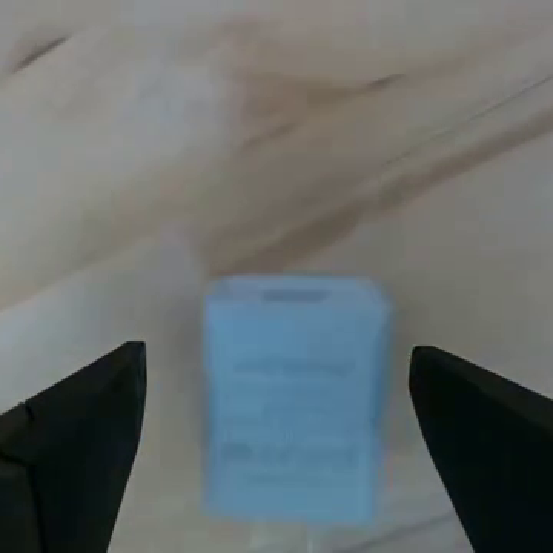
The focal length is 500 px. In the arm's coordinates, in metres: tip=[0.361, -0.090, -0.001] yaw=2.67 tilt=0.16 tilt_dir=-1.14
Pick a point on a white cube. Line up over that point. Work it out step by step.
White cube: at (297, 395)
Where the gripper would land: (282, 363)
Error right in the picture ≈ 0.003 m
Error up in the picture ≈ 0.000 m
Picture right, in the arm's axes = (cos(yaw), sin(yaw)) = (cos(2.67), sin(2.67)) = (-0.891, 0.454)
Picture up, in the arm's axes = (-sin(yaw), cos(yaw)) = (-0.454, -0.891)
Move = error right × picture right + error up × picture up = 0.003 × (-0.891, 0.454) + 0.000 × (-0.454, -0.891) = (-0.003, 0.001) m
New position = tip + move = (0.361, -0.090) + (-0.003, 0.001) = (0.358, -0.089) m
Length of the move = √((-0.003)² + 0.001²) = 0.003 m
Lined up to begin with (within 0.02 m)? 0.003 < 0.02, so yes
